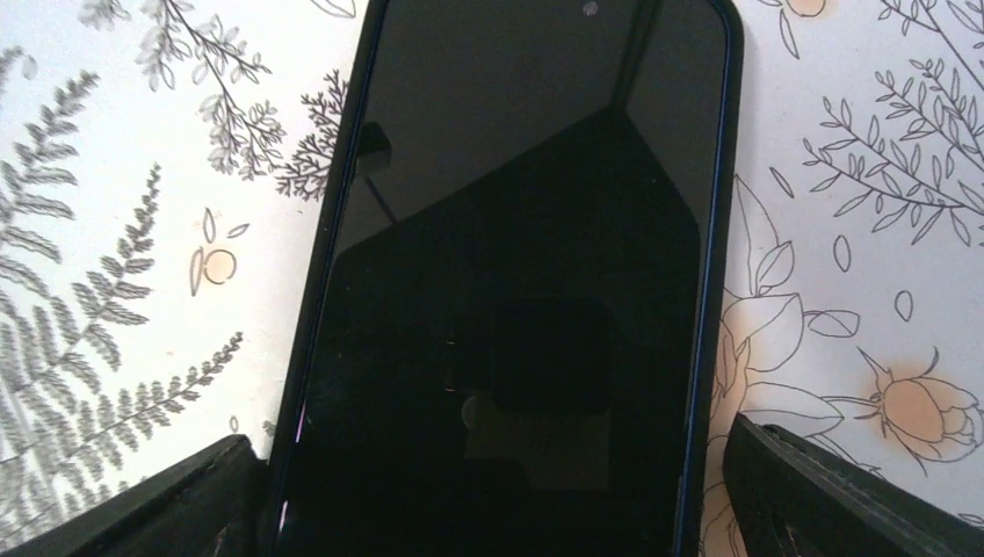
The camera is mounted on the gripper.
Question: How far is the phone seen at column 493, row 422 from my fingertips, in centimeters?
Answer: Approximately 0.7 centimeters.

